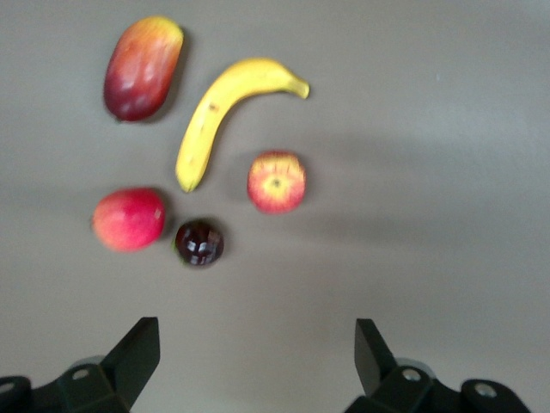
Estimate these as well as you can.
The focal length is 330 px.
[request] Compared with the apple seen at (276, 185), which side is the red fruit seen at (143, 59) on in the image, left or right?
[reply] Left
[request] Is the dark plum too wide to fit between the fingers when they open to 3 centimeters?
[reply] Yes
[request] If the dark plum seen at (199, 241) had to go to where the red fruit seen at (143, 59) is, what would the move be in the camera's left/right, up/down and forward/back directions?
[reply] Left: 4.8 centimeters, then up: 19.3 centimeters, then back: 4.7 centimeters
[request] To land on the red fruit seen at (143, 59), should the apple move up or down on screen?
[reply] Up
